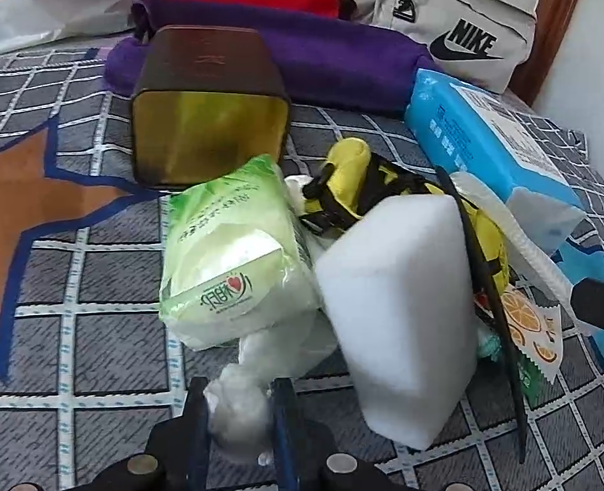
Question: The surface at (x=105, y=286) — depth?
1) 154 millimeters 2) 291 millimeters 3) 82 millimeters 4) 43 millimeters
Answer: 1

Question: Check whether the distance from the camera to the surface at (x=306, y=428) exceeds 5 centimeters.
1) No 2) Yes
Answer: 2

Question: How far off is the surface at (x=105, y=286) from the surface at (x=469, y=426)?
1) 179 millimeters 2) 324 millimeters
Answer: 1

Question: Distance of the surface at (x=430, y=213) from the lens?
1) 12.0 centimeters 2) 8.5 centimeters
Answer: 1

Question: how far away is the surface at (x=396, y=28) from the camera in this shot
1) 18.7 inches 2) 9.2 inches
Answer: 1

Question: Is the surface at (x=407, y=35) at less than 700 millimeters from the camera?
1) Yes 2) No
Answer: 1

